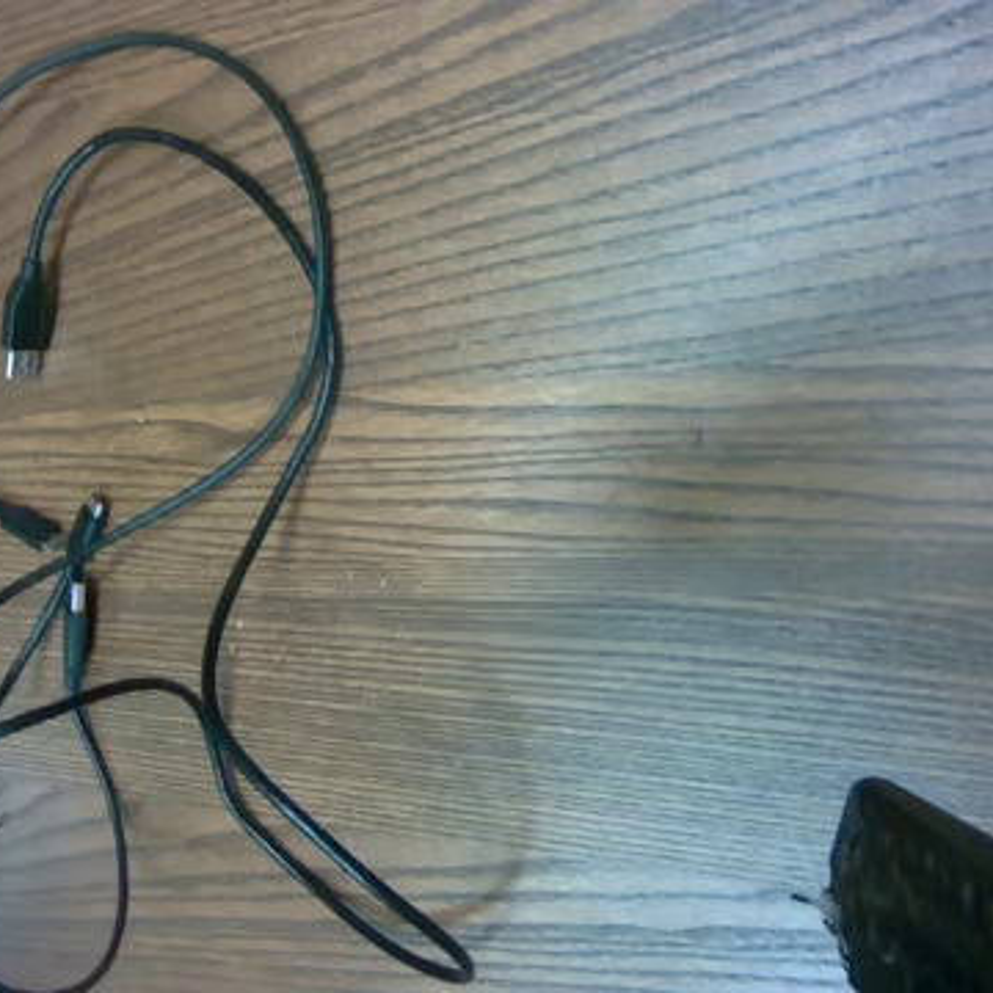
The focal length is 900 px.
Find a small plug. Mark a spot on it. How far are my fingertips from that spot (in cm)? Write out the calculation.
Where the fingertips would meet: at (411, 820), depth ≈ 9.5 cm
Small plug: at (26, 335), depth ≈ 35.2 cm
Ahead = object depth - fingertip depth = 35.2 - 9.5 = 25.7 cm
Right of the fingertips ≈ -15.3 cm
Down from the fingertips ≈ -9.7 cm
Straight-line distance = sqrt(ahead^2 + right^2 + down^2) = sqrt(25.7^2 + (-15.3)^2 + (-9.7)^2) = 31.4 cm
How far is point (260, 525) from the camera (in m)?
0.329
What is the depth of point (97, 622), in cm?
37.2
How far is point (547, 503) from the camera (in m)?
0.289
